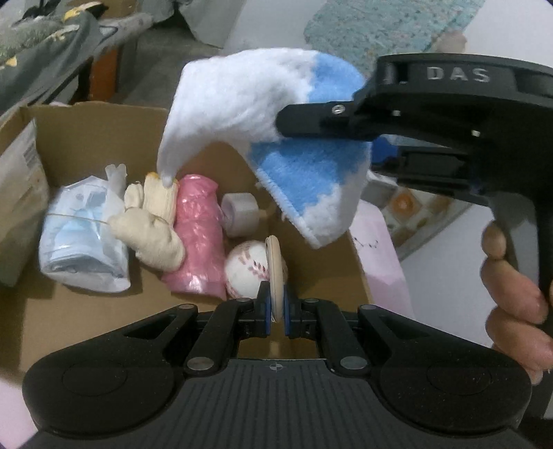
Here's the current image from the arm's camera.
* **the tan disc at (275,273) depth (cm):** 12.4
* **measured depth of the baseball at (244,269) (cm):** 21.0
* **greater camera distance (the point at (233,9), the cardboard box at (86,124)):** point at (233,9)
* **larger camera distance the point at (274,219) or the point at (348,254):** point at (274,219)
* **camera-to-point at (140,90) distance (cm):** 114.8
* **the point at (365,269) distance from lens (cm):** 34.2
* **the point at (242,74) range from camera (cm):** 10.0
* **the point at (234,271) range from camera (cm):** 21.2
